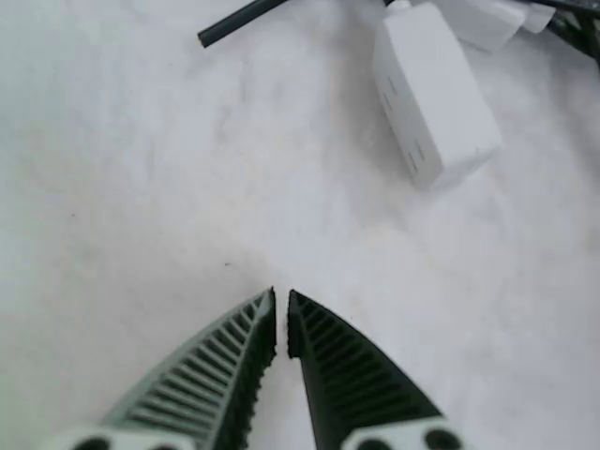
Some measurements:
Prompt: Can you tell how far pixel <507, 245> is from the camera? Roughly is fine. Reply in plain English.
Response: Its depth is about 157 mm.

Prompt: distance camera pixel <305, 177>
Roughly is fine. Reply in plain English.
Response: 163 mm or so.

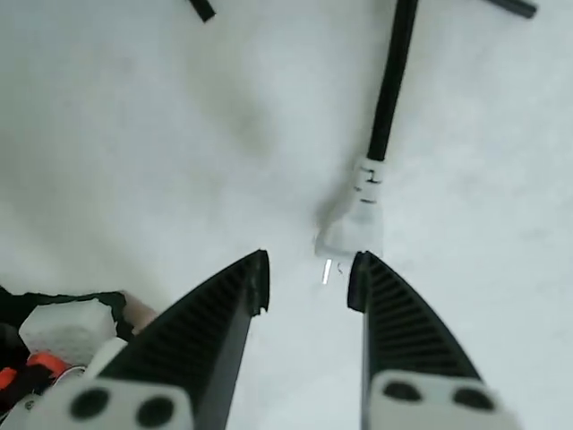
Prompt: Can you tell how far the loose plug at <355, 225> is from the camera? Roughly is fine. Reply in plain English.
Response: Its depth is about 143 mm.

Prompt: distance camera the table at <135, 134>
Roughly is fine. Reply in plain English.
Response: 139 mm or so.

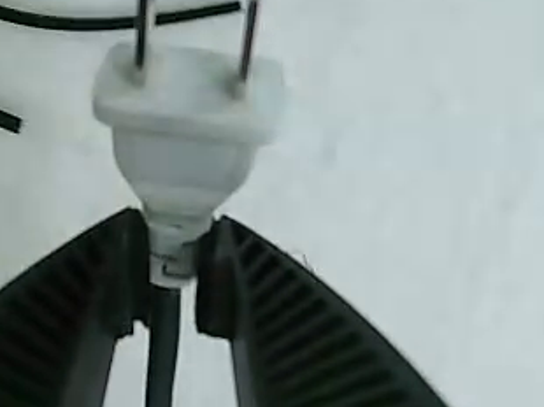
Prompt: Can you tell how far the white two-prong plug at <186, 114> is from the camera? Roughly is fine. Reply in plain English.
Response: Its depth is about 118 mm.

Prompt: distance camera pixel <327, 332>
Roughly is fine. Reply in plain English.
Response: 107 mm or so.

